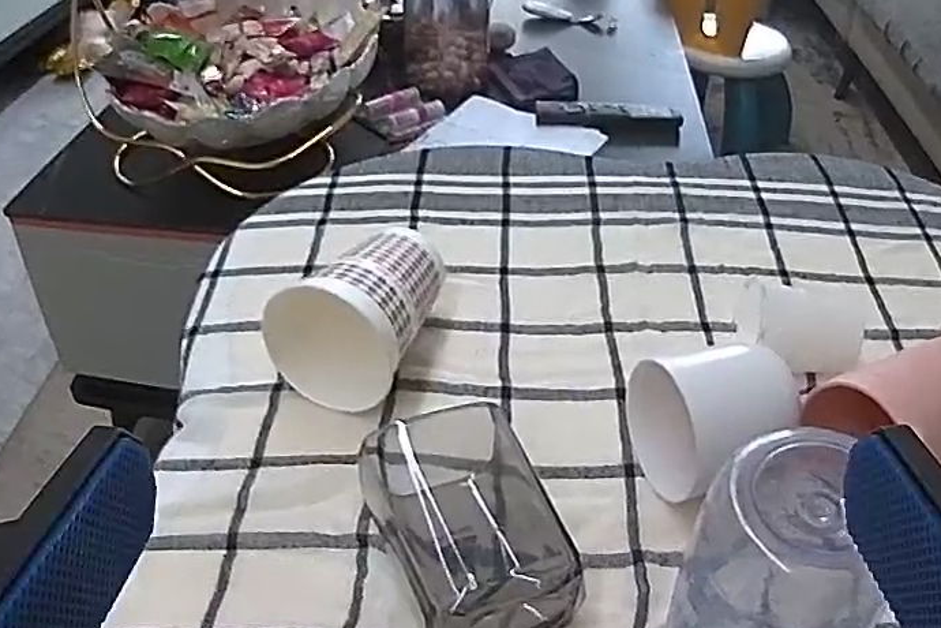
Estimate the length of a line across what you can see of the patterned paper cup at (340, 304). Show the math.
Actual size ≈ 6.4 cm
Opposite edges: (297, 281), (412, 342)
Size in pixels = √((412 - 297)² + (342 - 281)²) = 130 px
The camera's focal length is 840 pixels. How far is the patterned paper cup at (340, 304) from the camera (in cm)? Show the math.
Depth = focal length × actual size / size in pixels = 840 × 6.4 / 130 = 41.4 cm
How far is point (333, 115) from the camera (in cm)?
77.4
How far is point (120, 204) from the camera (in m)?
0.75
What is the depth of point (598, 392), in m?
0.44
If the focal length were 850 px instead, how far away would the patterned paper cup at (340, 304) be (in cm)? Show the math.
Depth = focal length × actual size / size in pixels = 850 × 6.4 / 130 = 41.8 cm
